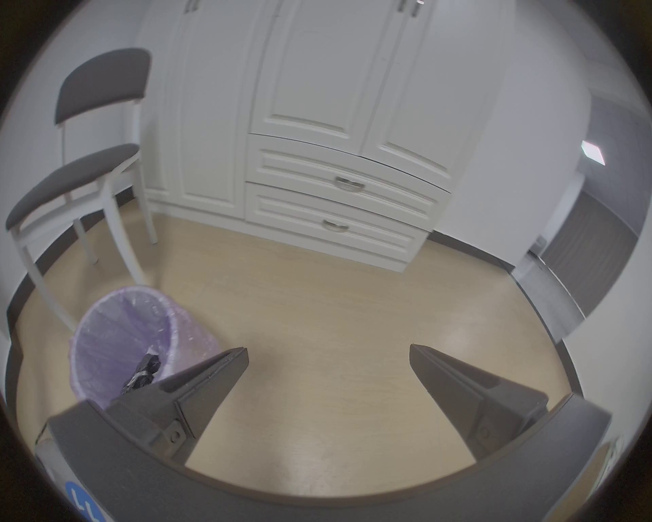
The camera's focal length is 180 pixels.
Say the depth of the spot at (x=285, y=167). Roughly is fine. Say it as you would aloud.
Fifty-eight centimetres
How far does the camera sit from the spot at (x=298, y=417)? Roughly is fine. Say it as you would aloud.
Thirty-three centimetres
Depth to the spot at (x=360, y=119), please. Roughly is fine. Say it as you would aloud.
Forty-seven centimetres
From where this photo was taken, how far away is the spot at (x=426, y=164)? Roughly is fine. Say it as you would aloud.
Fifty-three centimetres
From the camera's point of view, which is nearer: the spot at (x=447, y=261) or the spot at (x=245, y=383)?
The spot at (x=245, y=383)
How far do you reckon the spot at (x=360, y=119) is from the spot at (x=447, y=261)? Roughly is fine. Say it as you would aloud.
One hundred eleven centimetres
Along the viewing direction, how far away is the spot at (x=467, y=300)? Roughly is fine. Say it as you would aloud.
Eighty-three centimetres
